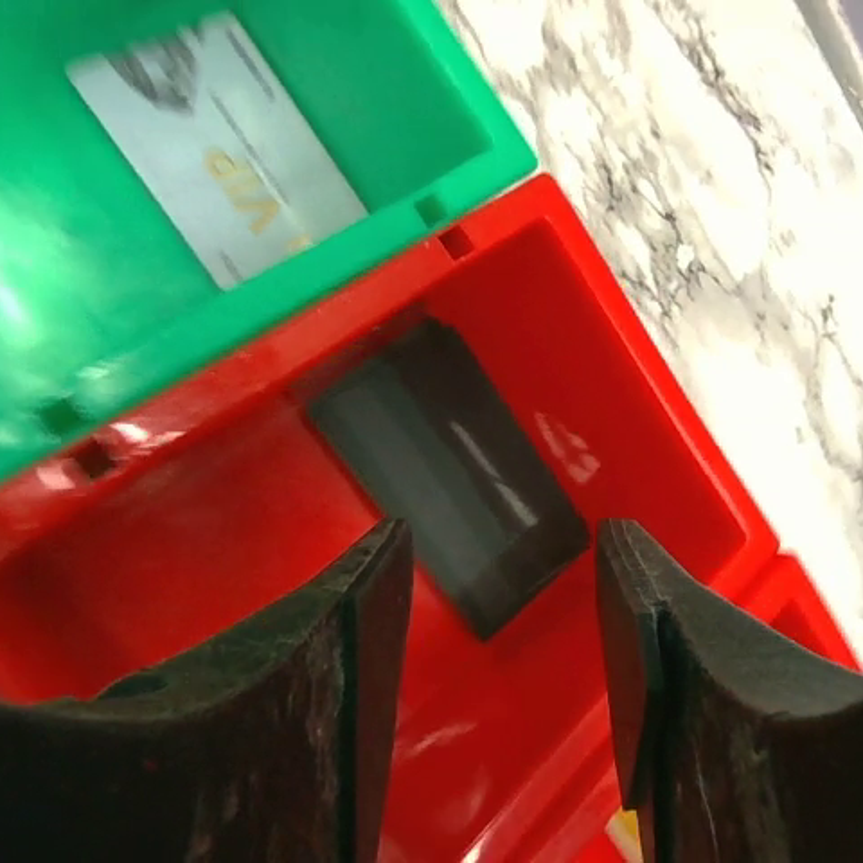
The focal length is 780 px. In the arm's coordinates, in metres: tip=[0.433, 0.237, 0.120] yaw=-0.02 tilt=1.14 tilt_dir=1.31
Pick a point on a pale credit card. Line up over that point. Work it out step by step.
Pale credit card: at (189, 99)
Going straight down, the gripper lands at: (361, 558)
Offset right in the picture ≈ -0.060 m
Offset up in the picture ≈ 0.134 m
Picture right, in the arm's axes = (cos(yaw), sin(yaw)) = (cos(-0.02), sin(-0.02)) = (1.000, -0.020)
Picture up, in the arm's axes = (-sin(yaw), cos(yaw)) = (0.020, 1.000)
Move = offset right · picture right + offset up · picture up = -0.060 · (1.000, -0.020) + 0.134 · (0.020, 1.000) = (-0.057, 0.135) m
Target = tip + move = (0.433, 0.237) + (-0.057, 0.135) = (0.376, 0.372) m
Distance to move = √((-0.057)² + 0.135²) = 0.147 m
Lined up before moving (within 0.02 m)? 0.147 ≥ 0.02, so no
